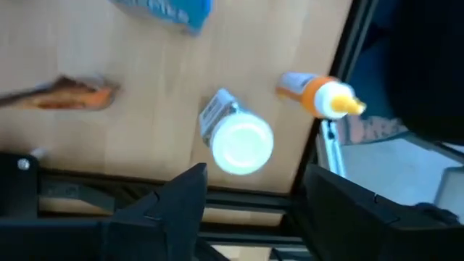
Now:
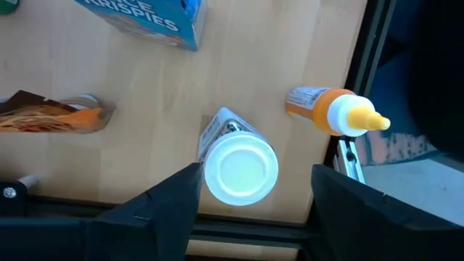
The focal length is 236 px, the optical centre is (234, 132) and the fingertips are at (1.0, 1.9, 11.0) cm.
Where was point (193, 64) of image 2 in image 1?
[193, 48]
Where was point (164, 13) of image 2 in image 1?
[180, 8]
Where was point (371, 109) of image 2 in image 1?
[351, 96]
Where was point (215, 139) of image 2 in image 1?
[219, 119]
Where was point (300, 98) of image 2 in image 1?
[290, 83]
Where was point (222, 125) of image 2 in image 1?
[224, 106]
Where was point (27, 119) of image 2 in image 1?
[53, 98]
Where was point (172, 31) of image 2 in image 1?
[183, 21]
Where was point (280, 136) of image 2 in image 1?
[271, 114]
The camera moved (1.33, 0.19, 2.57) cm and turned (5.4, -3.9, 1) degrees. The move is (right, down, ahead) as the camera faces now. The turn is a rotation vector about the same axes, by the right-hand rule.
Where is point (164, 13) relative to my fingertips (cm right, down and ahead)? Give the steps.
Same point in image 1: (180, 8)
Lens distortion: small
Corrected for the turn = (180, 8) rotated by (-5.4, 3.9, -1) degrees = (197, 37)
Shift in x = 197 - 164 = 33 px
Pixels from centre = 197 - 234 = -37 px
Depth = (focal length * move right - pixels from centre * move ahead) / shift = (236 * 1.33 - (-37) * 2.57) / 33 = (313.88 - (-95.09)) / 33 = 408.97 / 33 = 12.4 cm
Right of the camera = (x - centre x) * depth / focal length = (164 - 234) * 12.4 / 236 = -3.7 cm
Down from the camera = (y - centre y) * depth / focal length = (13 - 132) * 12.4 / 236 = -6.3 cm
Offset = (right, down, depth) - fingertips = (-3.7, -6.3, 12.4) - (1.0, 1.9, 11.0) = (-4.7, -8.2, 1.4) cm
Between the fingers? no
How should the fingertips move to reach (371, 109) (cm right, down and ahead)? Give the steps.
Same point in image 1: (351, 96)
Lens distortion: small
Corrected for the turn = (351, 96) rotated by (-5.4, 3.9, -1) degrees = (370, 115)
Shift in y = 115 - 109 = 6 px, too small to triangulate
Depth by eye ~ 14.4 cm
Right of the camera = (x - centre x) * depth / focal length = (371 - 234) * 14.4 / 236 = 8.4 cm
Down from the camera = (y - centre y) * depth / focal length = (109 - 132) * 14.4 / 236 = -1.4 cm
Offset = (right, down, depth) - fingertips = (8.4, -1.4, 14.4) - (1.0, 1.9, 11.0) = (7.4, -3.3, 3.4) cm
Between the fingers? no
